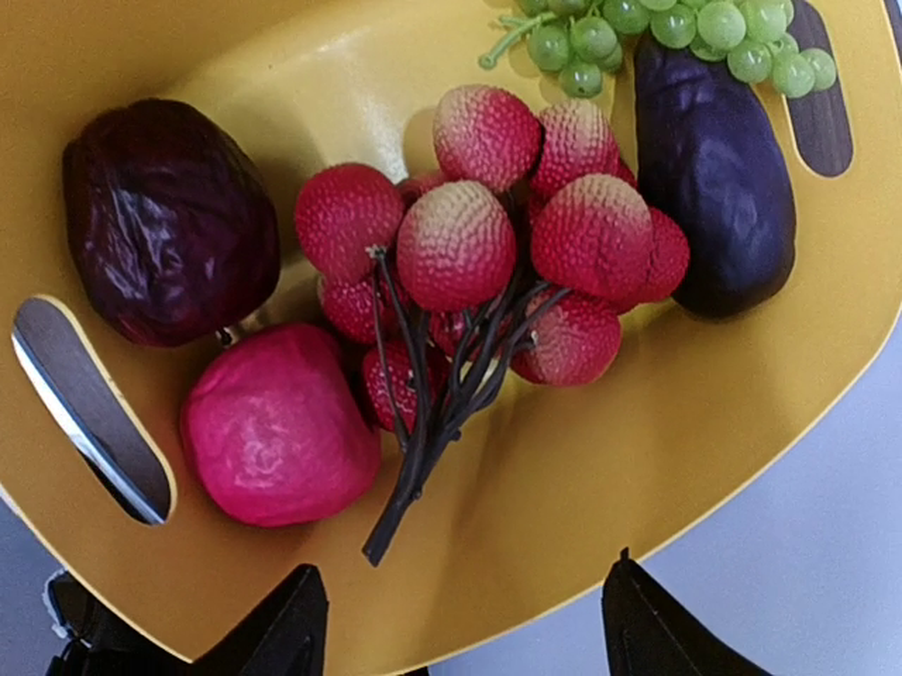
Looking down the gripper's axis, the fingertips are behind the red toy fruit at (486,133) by 9.1 centimetres.
